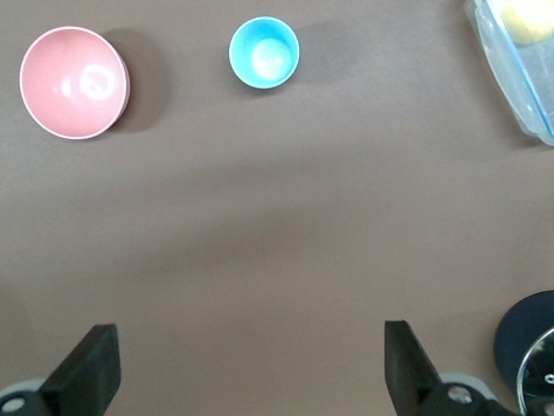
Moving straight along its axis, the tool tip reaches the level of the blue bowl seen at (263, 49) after 42.1 cm.
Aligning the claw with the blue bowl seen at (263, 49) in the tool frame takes 1.0 cm to the left and 15.4 cm up.
